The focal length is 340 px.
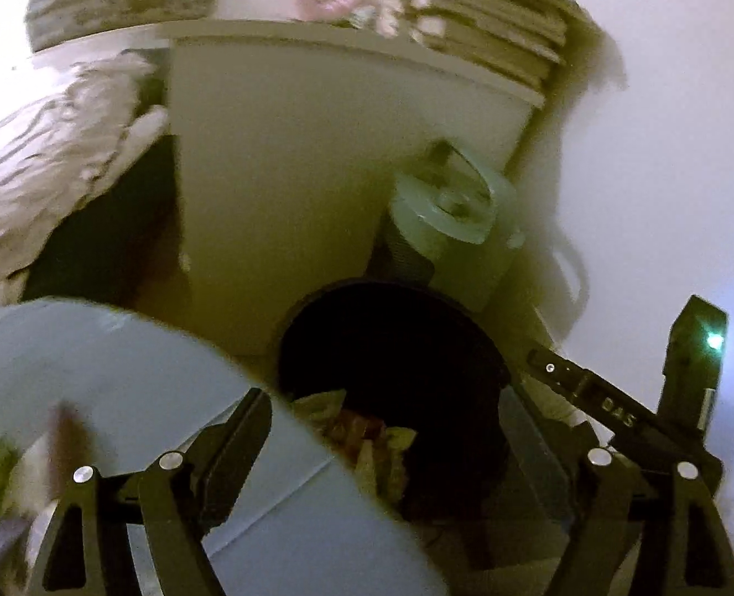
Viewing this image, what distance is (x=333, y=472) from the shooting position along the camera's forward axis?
0.622ft

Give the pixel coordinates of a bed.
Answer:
(34, 170)

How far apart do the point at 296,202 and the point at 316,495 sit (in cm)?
46.8

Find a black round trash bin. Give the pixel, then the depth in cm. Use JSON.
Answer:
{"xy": [393, 353], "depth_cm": 47.8}

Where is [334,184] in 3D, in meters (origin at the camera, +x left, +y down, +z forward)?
(0.054, -0.183, 0.531)

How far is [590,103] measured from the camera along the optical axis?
0.384 m

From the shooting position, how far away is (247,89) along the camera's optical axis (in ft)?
1.279

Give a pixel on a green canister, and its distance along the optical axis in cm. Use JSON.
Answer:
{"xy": [448, 220], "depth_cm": 39.7}

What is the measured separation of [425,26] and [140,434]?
2.034ft

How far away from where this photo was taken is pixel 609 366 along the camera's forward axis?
378 mm

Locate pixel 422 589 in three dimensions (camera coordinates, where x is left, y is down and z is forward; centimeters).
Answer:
(-3.0, 17.1, 14.4)

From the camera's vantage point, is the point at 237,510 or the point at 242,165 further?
the point at 242,165

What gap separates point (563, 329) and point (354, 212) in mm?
398

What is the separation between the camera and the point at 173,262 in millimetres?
944

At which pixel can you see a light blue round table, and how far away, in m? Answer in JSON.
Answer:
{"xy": [172, 430], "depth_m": 0.180}

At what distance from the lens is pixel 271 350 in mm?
312

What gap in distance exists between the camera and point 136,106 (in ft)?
2.528

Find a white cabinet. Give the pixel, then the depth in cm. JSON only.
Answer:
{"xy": [310, 181], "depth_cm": 51.9}

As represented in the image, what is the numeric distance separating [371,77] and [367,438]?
54.0cm

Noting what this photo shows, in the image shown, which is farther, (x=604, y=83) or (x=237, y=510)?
(x=604, y=83)

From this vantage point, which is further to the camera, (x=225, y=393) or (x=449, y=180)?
(x=449, y=180)

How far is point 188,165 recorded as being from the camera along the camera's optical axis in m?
0.457
